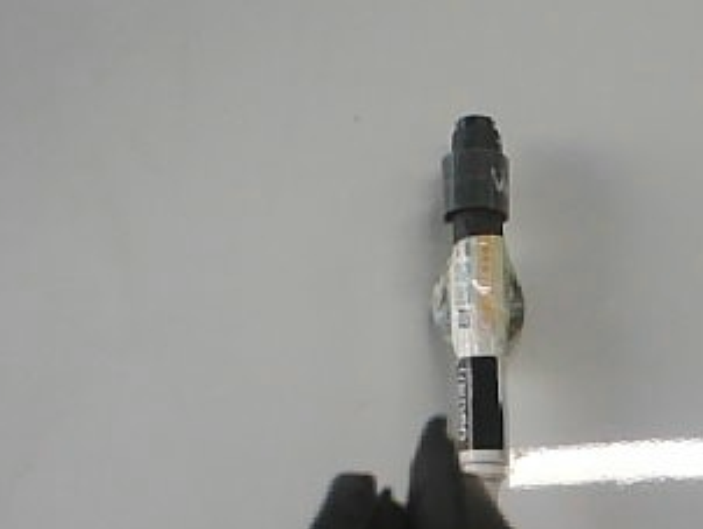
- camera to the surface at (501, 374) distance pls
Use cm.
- About 34.4 cm.
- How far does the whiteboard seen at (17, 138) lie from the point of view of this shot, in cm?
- Looks like 40.0 cm.
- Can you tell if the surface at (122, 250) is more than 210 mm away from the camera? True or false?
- true
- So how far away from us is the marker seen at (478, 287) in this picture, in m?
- That's 0.348 m.
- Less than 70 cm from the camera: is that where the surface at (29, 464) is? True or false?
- true
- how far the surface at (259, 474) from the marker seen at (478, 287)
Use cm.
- Just about 9.2 cm.
